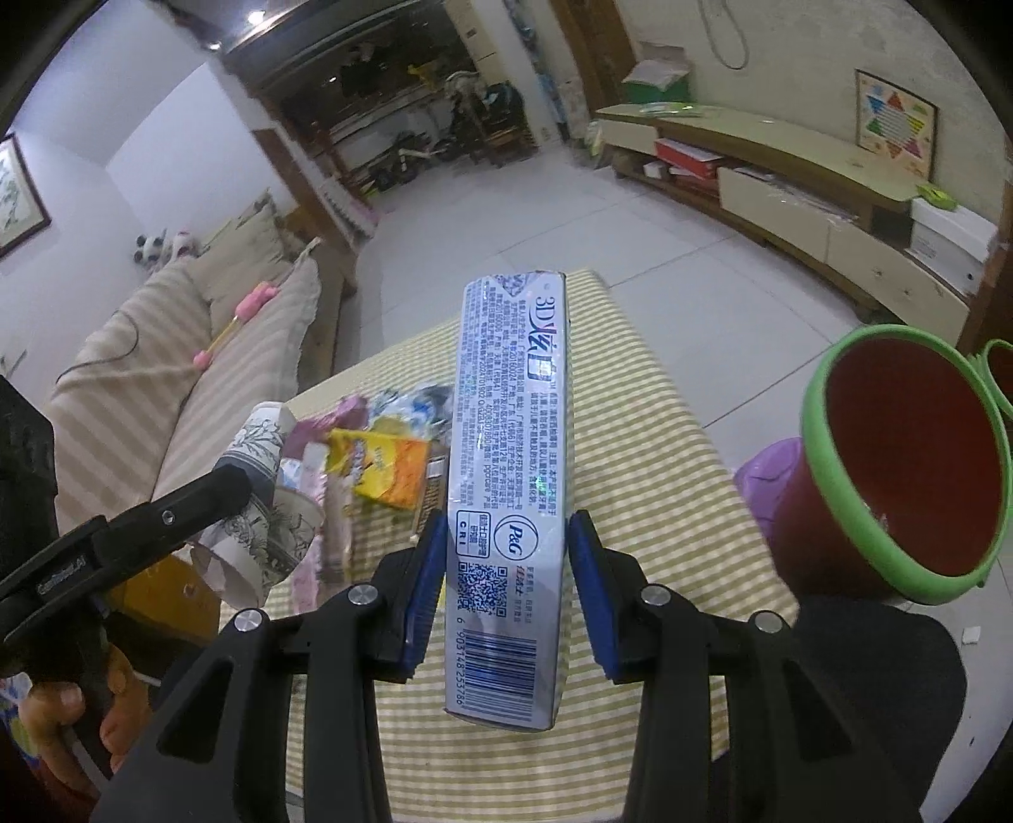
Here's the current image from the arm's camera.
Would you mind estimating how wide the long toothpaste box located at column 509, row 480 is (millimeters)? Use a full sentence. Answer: The width of the long toothpaste box located at column 509, row 480 is 36 mm.
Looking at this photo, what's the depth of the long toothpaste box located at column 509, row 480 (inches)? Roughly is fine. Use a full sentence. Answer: The depth of the long toothpaste box located at column 509, row 480 is 4 in.
